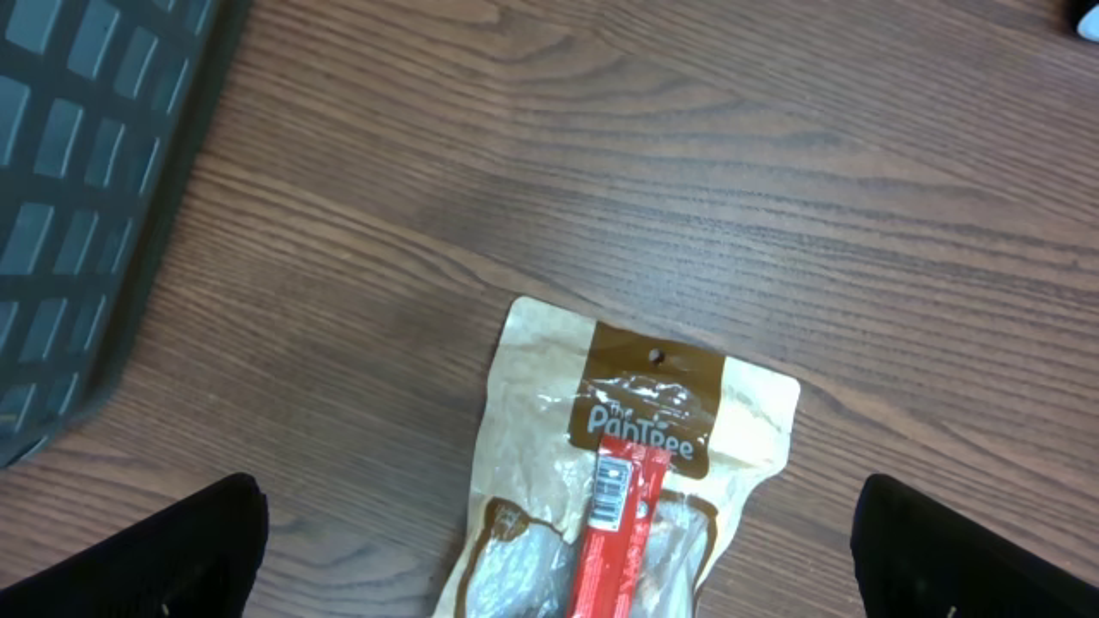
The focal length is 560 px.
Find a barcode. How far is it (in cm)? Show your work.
Position in the image: (612, 471)
Edge pixels: (604, 530), (616, 459)
Apparent size = sqrt((616 - 604)^2 + (530 - 459)^2) = 72 px
Physical size ≈ 3.3 cm
Distance = focal length * physical size / apparent size = 560 * 3.3 / 72 = 25.7 cm
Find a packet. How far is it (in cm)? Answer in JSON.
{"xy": [589, 380], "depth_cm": 27.0}
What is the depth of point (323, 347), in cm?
28.9
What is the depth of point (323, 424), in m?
0.29
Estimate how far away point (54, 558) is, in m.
0.29
